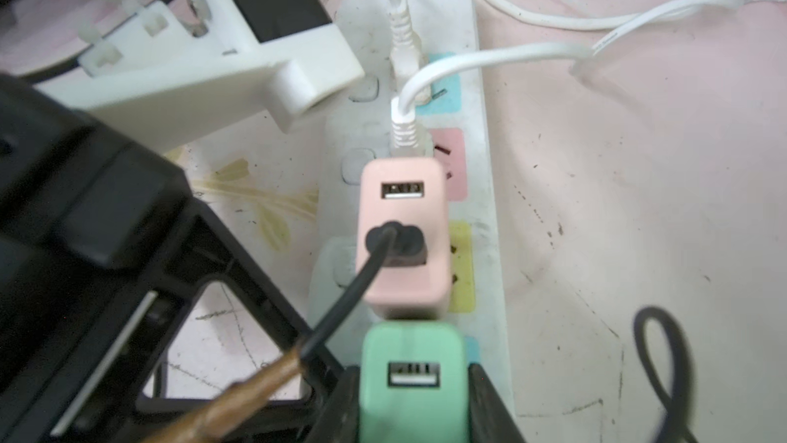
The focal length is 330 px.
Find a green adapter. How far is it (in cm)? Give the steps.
Location: (412, 383)
Edge pixels: (359, 408), (468, 408)
Span in the image = 468 − 359 = 109 px
Physical span ≈ 2.5 cm
Distance from the camera = focal length × physical span ÷ span in the image = 330 × 2.5 ÷ 109 = 7.6 cm
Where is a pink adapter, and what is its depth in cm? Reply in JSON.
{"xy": [402, 200], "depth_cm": 10.1}
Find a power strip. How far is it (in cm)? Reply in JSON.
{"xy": [452, 115], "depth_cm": 16.5}
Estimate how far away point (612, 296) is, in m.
0.15
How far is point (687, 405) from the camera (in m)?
0.14
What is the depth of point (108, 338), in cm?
7.1
